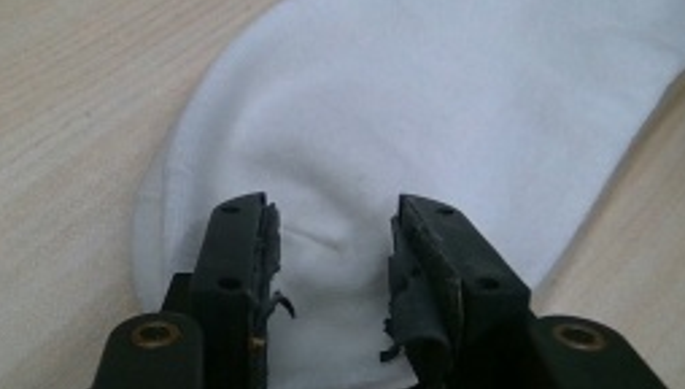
Judging by eye, pixel <403, 320> is 3.1 in from the camera.
Between pixel <413, 209> and pixel <519, 330>, the one closer to the camera is pixel <519, 330>.
The z-distance from the camera to pixel <219, 266> is 2.9 in.
Of pixel <209, 168> and pixel <610, 33>, the more distant from the viewpoint is pixel <610, 33>.
As the crow flies, pixel <413, 209> to pixel <403, 320> is 0.8 in.
Judging by eye, pixel <101, 339> is 4.2 in from the camera.
